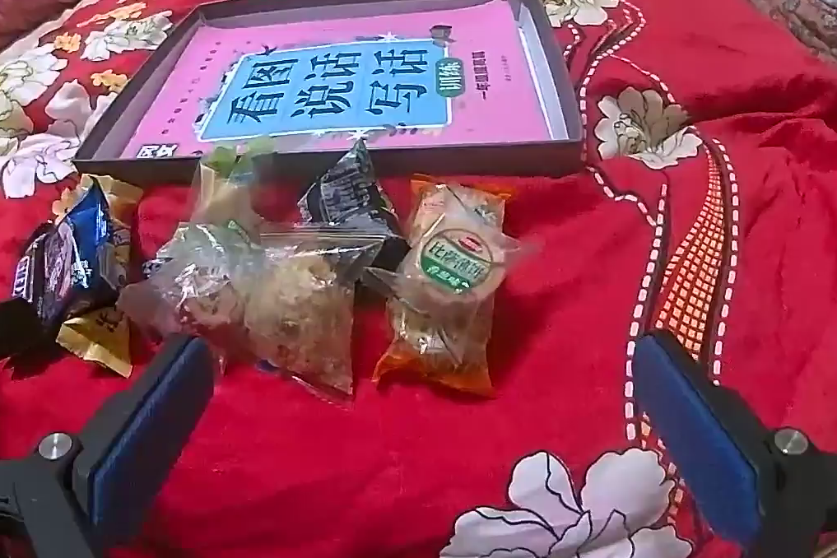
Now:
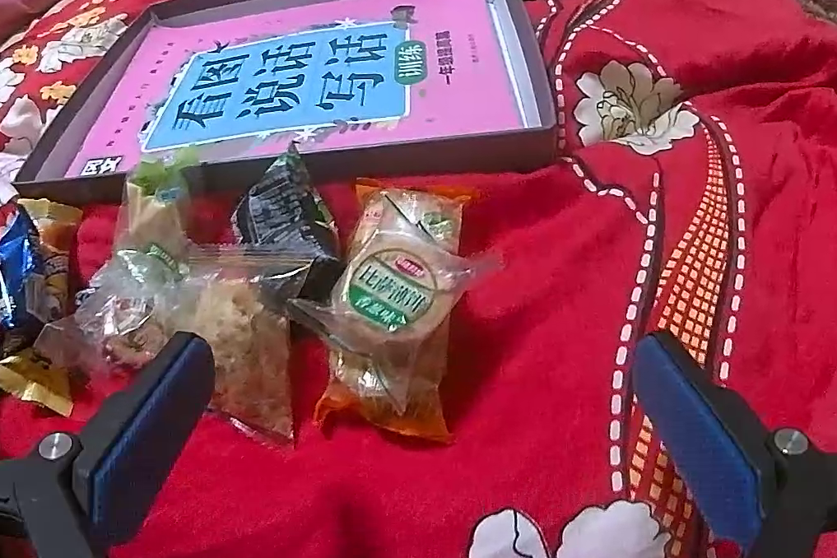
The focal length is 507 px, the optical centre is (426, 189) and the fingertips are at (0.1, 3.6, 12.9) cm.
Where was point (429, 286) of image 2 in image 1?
[487, 259]
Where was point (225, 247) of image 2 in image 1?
[298, 225]
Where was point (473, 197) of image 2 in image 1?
[513, 195]
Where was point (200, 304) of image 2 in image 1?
[278, 272]
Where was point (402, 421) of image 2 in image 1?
[454, 376]
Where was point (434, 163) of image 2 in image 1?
[478, 165]
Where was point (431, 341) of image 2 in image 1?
[483, 308]
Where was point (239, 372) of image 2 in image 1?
[311, 331]
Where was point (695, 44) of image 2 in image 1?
[703, 76]
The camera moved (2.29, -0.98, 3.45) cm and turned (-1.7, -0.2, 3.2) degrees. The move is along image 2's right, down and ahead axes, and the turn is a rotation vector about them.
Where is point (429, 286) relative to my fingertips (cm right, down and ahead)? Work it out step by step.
In image 1: (487, 259)
Lens distortion: small
Without the rotation = (487, 259) rotated by (1.7, 0.2, -3.2) degrees = (492, 240)
Parallax in x = 492 - 429 = 63 px
Pixels from centre = 492 - 426 = 66 px
Depth = (focal length × move right - pixels from centre × move ahead) / parallax = (507 × 2.29 - 66 × 3.45) / 63 = (1161.03 - 227.7) / 63 = 933.33 / 63 = 14.8 cm
Right of the camera = (x - centre x) × depth / focal length = (429 - 426) × 14.8 / 507 = 0.1 cm
Down from the camera = (y - centre y) × depth / focal length = (286 - 189) × 14.8 / 507 = 2.8 cm
Offset = (right, down, depth) - fingertips = (0.1, 2.8, 14.8) - (0.1, 3.6, 12.9) = (0.0, -0.8, 1.9) cm
Between the fingers? no
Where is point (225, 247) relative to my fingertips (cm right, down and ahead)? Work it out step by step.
In image 1: (298, 225)
Lens distortion: too large to triangulate
Depth by eye ≈ 18.0 cm
Right of the camera ≈ -7.6 cm
Down from the camera ≈ 2.2 cm
Offset = (right, down, depth) - fingertips = (-7.6, 2.2, 18.0) - (0.1, 3.6, 12.9) = (-7.7, -1.4, 5.1) cm
Between the fingers? no
